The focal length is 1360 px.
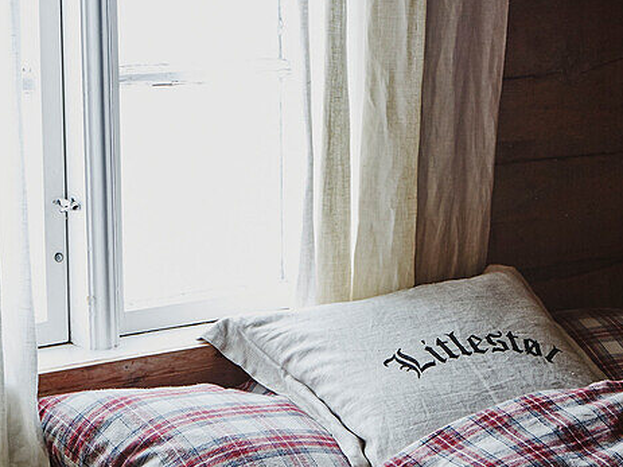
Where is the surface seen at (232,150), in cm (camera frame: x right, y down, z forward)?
(-14, -14, 236)

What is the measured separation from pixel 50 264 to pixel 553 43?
106cm

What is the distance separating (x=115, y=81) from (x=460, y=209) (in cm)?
67

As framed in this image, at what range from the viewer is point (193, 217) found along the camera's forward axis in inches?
91.8

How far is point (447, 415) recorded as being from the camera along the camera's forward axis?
1.97 metres

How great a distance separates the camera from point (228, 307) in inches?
92.1

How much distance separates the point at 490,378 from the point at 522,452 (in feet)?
0.91

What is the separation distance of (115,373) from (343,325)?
367mm

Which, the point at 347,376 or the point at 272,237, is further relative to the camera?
the point at 272,237

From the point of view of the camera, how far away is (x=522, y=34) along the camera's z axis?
101 inches

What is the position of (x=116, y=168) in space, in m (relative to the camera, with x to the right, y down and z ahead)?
(-0.31, -0.10, 2.16)

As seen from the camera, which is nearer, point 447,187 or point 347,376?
point 347,376

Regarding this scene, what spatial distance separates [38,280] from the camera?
7.18ft

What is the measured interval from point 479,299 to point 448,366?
210 millimetres

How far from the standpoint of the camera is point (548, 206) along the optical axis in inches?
105

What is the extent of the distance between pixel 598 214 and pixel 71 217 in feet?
3.61

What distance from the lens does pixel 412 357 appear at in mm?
2058

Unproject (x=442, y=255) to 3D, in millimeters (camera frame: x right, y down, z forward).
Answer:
(231, 39, 2420)

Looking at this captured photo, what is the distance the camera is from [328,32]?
7.26 feet

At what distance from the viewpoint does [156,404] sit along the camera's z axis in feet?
6.31
